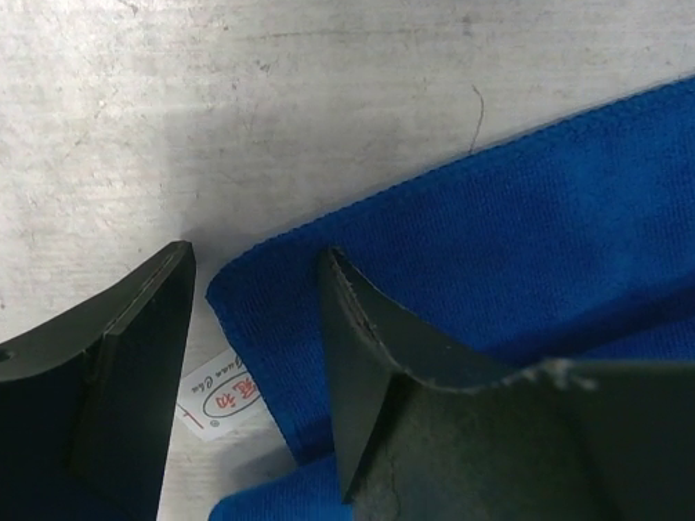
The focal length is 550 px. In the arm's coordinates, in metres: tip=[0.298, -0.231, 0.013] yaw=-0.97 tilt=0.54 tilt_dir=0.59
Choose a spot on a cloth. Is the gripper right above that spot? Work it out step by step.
Cloth: pixel (565, 241)
Where the gripper would land: (254, 256)
Offset right in the picture ≈ 0.085 m
Offset up in the picture ≈ 0.006 m
Picture right, in the arm's axes = (cos(yaw), sin(yaw)) = (cos(-0.97), sin(-0.97)) = (0.565, -0.825)
Picture up, in the arm's axes = (-sin(yaw), cos(yaw)) = (0.825, 0.565)
Move = offset right × picture right + offset up × picture up = 0.085 × (0.565, -0.825) + 0.006 × (0.825, 0.565) = (0.053, -0.067) m
Target = tip + move = (0.298, -0.231) + (0.053, -0.067) = (0.351, -0.298) m
Distance to move = √(0.053² + (-0.067)²) = 0.085 m
Lined up (within 0.02 m)? 0.085 ≥ 0.02, so no
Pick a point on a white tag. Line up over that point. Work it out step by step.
White tag: pixel (217, 397)
Where the gripper would land: (254, 256)
Offset right in the picture ≈ -0.013 m
Offset up in the picture ≈ -0.052 m
Picture right, in the arm's axes = (cos(yaw), sin(yaw)) = (cos(-0.97), sin(-0.97)) = (0.565, -0.825)
Picture up, in the arm's axes = (-sin(yaw), cos(yaw)) = (0.825, 0.565)
Move = offset right × picture right + offset up × picture up = -0.013 × (0.565, -0.825) + (-0.052) × (0.825, 0.565) = (-0.050, -0.019) m
Target = tip + move = (0.298, -0.231) + (-0.050, -0.019) = (0.248, -0.250) m
Distance to move = √((-0.050)² + (-0.019)²) = 0.053 m
Lined up already (within 0.02 m)? 0.053 ≥ 0.02, so no
